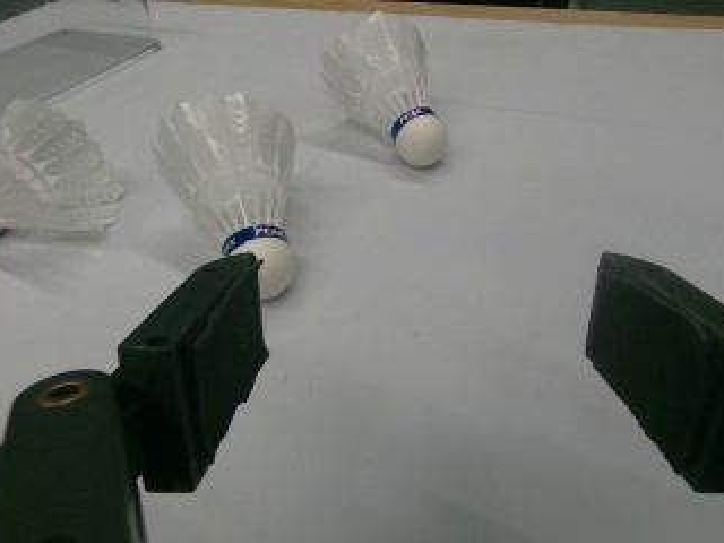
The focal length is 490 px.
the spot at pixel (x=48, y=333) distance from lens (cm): 20.0
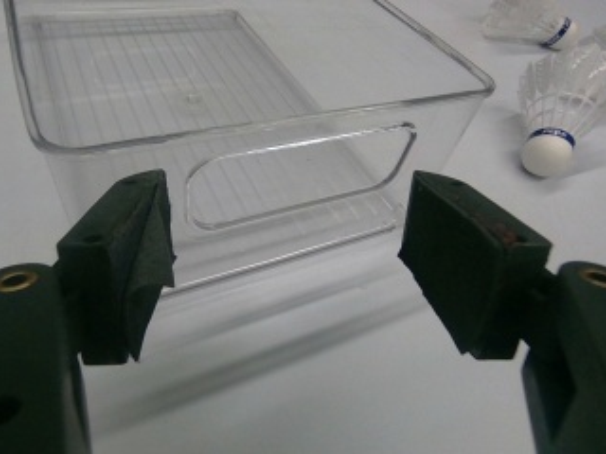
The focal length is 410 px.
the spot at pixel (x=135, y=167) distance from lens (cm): 9.9
